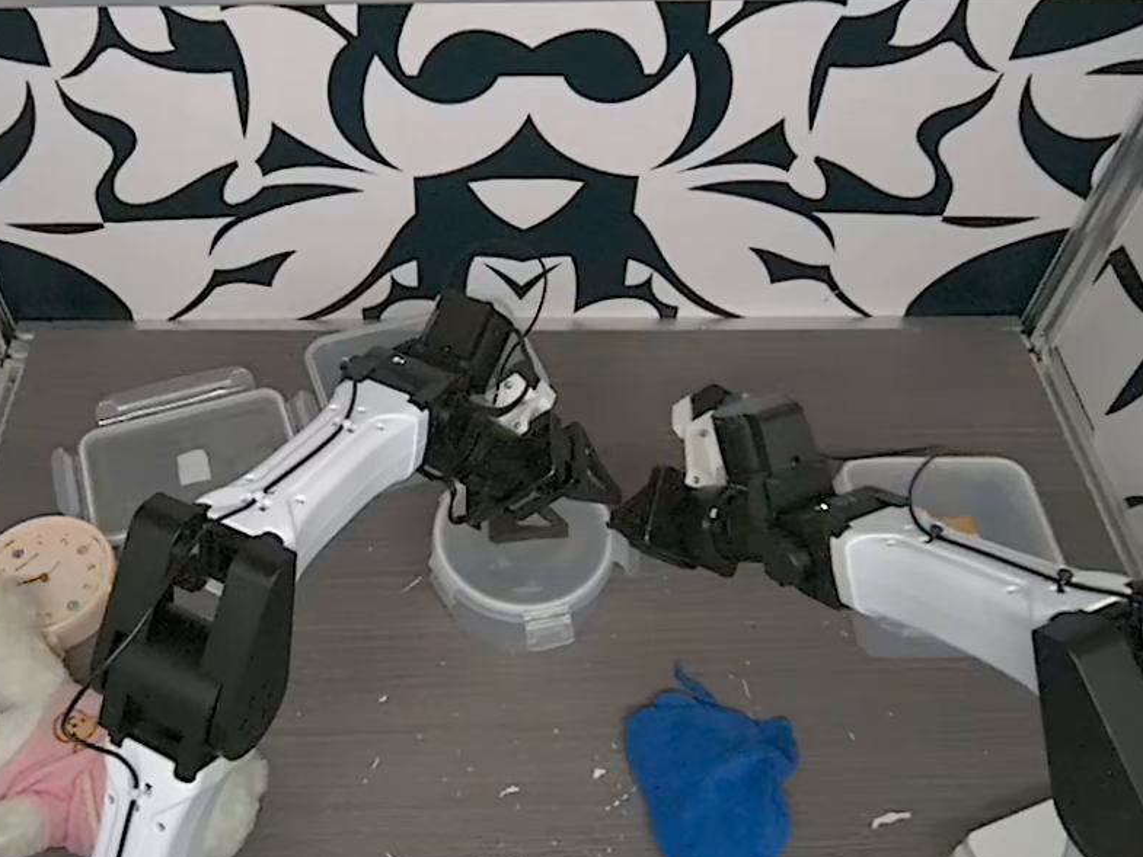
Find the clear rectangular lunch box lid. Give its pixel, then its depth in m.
(131, 429), 1.130 m
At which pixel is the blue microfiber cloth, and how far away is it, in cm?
(717, 774), 85.9 cm
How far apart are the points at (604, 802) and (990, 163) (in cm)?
74.1
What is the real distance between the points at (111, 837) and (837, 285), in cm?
96.1
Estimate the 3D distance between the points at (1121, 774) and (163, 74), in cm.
92.9
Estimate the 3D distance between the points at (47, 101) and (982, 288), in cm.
100.5
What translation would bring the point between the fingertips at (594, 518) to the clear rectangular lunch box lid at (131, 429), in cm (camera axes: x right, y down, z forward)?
-45.4, -7.7, 18.9
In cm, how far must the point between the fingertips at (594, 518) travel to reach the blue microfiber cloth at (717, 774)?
22.7
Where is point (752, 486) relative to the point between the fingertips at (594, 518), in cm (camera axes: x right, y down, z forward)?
8.8, -3.5, -18.4
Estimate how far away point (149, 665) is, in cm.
58.7
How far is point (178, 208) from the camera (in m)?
1.15
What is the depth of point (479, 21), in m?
1.00
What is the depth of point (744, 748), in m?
0.87
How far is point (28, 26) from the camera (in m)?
0.99
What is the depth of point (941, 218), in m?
1.17
